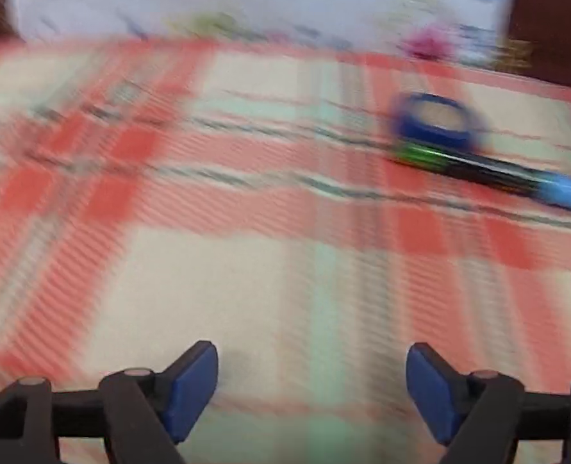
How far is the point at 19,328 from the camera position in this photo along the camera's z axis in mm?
156

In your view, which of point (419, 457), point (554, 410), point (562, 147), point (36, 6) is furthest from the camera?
point (36, 6)

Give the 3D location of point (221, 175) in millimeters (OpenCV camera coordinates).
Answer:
(-32, -28, 233)

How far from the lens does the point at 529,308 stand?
0.608 feet

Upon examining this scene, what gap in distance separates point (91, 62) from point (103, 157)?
143mm

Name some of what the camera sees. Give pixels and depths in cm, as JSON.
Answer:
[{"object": "blue tape roll", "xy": [437, 120], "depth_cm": 26.9}]

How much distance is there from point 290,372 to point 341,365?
18 millimetres

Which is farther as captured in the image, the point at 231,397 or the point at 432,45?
the point at 432,45

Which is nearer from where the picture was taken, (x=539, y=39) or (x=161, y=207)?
(x=161, y=207)

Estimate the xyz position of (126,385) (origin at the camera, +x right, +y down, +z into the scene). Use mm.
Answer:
(-33, 31, 92)

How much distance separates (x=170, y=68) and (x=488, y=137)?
0.736 ft

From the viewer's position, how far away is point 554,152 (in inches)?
11.58

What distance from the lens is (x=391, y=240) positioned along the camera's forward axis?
0.21 metres

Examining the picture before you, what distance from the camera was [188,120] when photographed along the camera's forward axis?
27.0 cm

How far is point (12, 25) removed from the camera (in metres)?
0.38

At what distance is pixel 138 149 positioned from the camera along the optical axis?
0.24 m

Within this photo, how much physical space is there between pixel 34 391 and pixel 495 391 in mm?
92

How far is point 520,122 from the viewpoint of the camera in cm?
31.6
